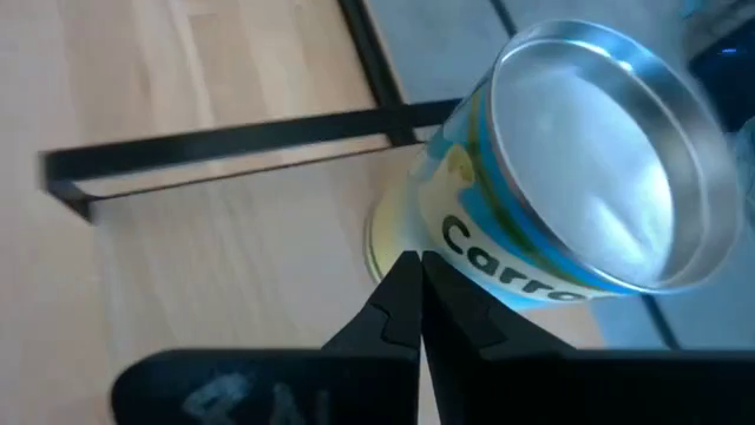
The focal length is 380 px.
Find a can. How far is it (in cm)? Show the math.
Location: (568, 190)
Edge pixels: (531, 28), (561, 301)
Size in pixels = sqrt((561 - 531)**2 + (301 - 28)**2) = 275 px
Physical size ~ 7.0 cm
Distance from the camera = focal length * physical size / size in pixels = 380 * 7.0 / 275 = 9.7 cm
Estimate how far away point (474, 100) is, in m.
0.093
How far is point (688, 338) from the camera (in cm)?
149.8
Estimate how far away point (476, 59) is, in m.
1.656
